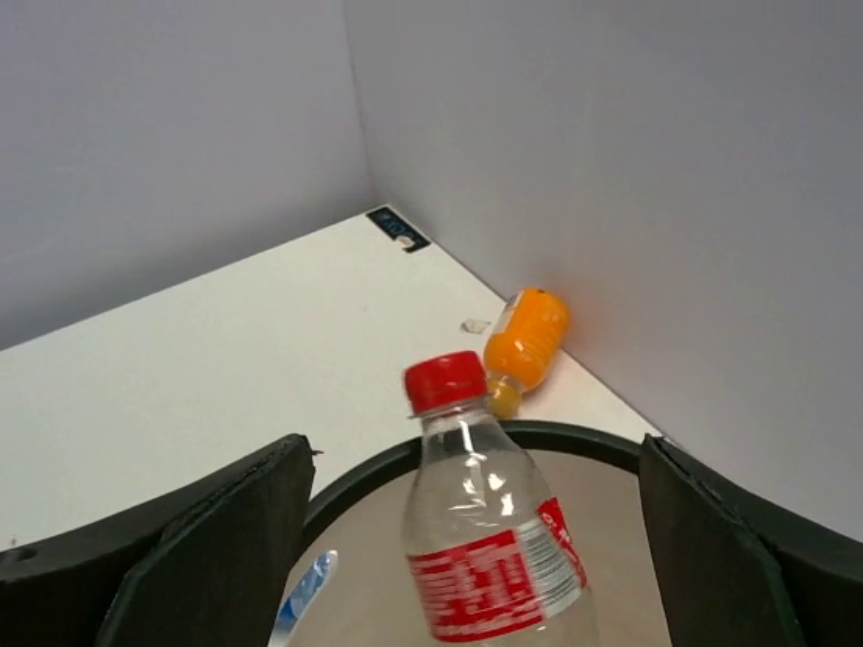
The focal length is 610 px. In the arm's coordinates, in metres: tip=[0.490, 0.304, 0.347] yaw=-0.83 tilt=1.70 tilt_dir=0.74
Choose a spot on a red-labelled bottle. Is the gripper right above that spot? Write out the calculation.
Red-labelled bottle: pixel (493, 560)
Going straight down, the gripper lands at: (474, 594)
Offset right in the picture ≈ 0.007 m
Offset up in the picture ≈ 0.009 m
Picture right, in the arm's axes = (cos(yaw), sin(yaw)) = (cos(-0.83), sin(-0.83)) = (0.675, -0.738)
Picture up, in the arm's axes = (-sin(yaw), cos(yaw)) = (0.738, 0.675)
Move = offset right × picture right + offset up × picture up = 0.007 × (0.675, -0.738) + 0.009 × (0.738, 0.675) = (0.011, 0.001) m
Target = tip + move = (0.490, 0.304) + (0.011, 0.001) = (0.501, 0.305) m
Length of the move = √(0.011² + 0.001²) = 0.011 m
Lined up (within 0.02 m)? 0.011 < 0.02, so yes
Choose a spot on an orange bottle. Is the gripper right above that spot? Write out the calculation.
Orange bottle: pixel (522, 346)
Going straight down, the gripper lands at: (474, 594)
Offset right in the picture ≈ 0.031 m
Offset up in the picture ≈ 0.323 m
Picture right, in the arm's axes = (cos(yaw), sin(yaw)) = (cos(-0.83), sin(-0.83)) = (0.675, -0.738)
Picture up, in the arm's axes = (-sin(yaw), cos(yaw)) = (0.738, 0.675)
Move = offset right × picture right + offset up × picture up = 0.031 × (0.675, -0.738) + 0.323 × (0.738, 0.675) = (0.259, 0.195) m
Target = tip + move = (0.490, 0.304) + (0.259, 0.195) = (0.749, 0.499) m
Length of the move = √(0.259² + 0.195²) = 0.324 m
Lined up (within 0.02 m)? 0.324 ≥ 0.02, so no
